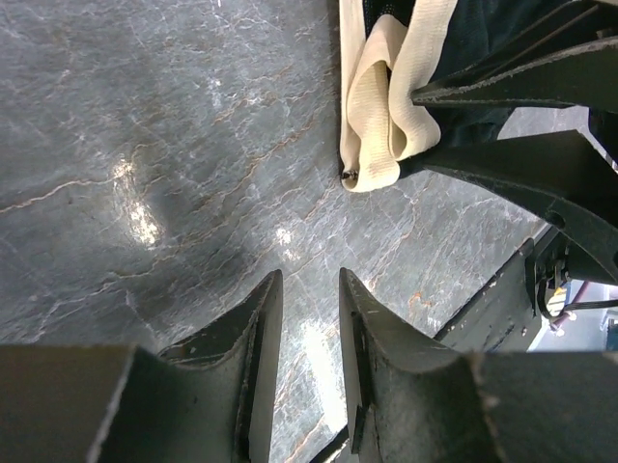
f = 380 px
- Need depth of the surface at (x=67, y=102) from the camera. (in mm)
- That's 105mm.
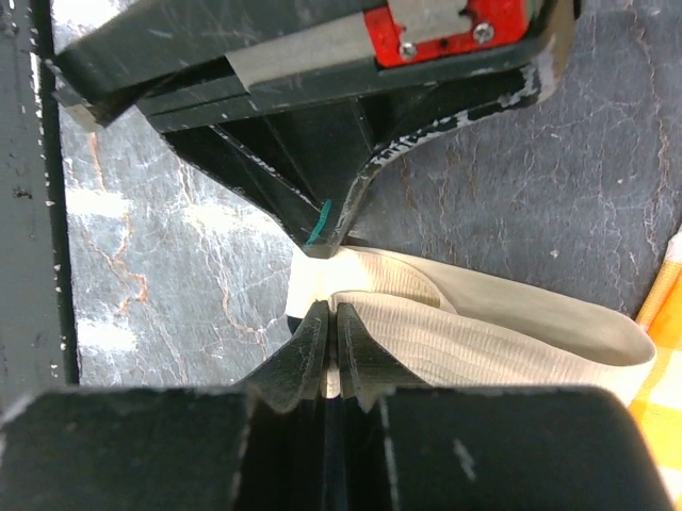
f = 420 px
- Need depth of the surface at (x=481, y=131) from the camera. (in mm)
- That's 155mm.
